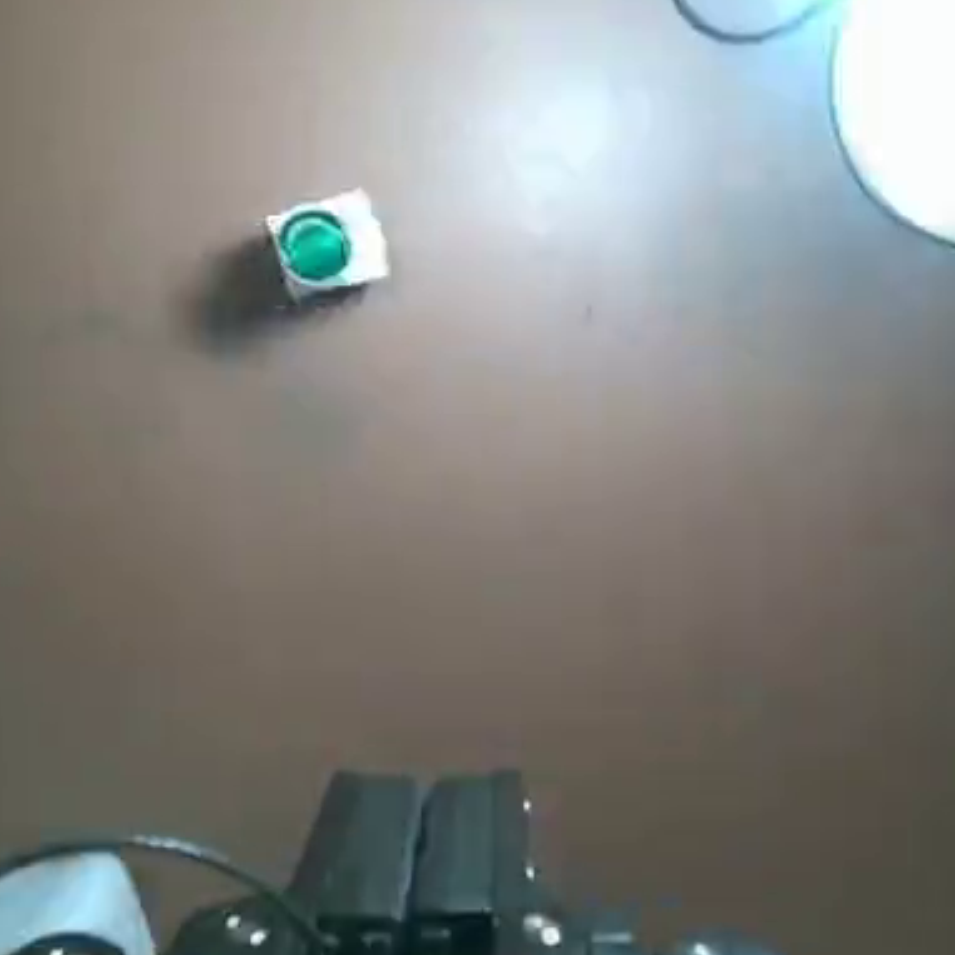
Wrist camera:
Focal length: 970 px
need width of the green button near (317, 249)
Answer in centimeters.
approx. 2.3 centimeters
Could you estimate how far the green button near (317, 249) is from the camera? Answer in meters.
approx. 0.322 meters
